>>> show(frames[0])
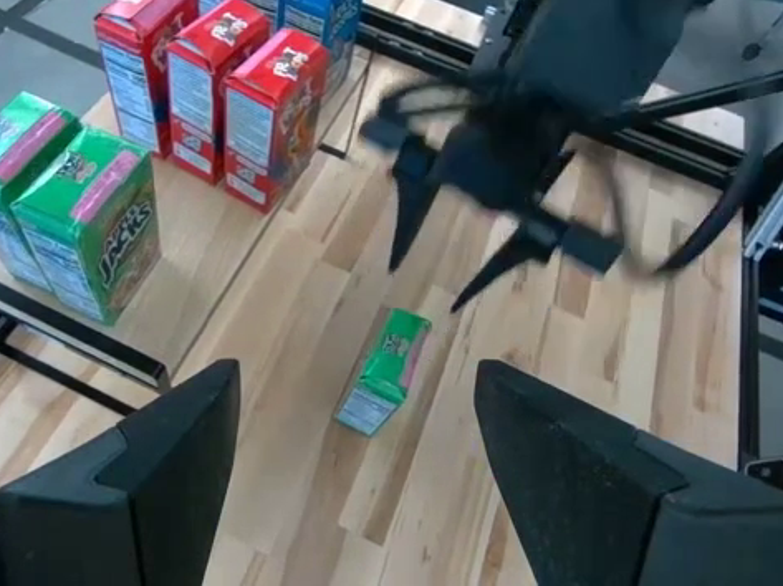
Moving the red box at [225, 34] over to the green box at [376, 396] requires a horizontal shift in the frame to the right.
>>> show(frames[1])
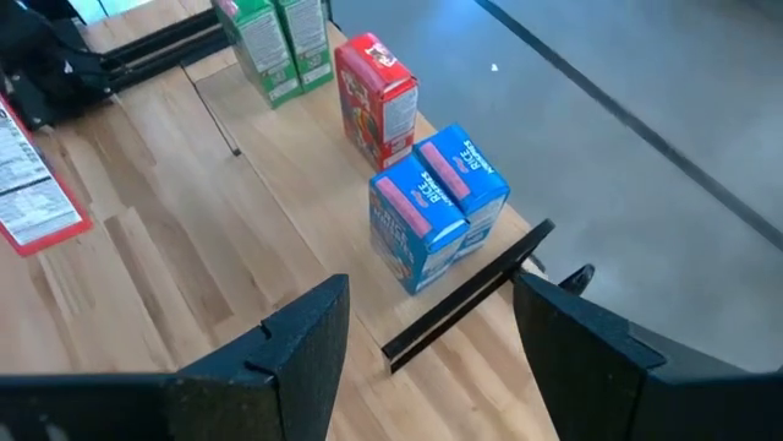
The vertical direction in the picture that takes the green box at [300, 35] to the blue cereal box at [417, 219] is down.
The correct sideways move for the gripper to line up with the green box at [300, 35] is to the left.
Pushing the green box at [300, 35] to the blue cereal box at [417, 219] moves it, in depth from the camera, closer
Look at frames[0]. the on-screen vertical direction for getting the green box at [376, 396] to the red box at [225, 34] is up
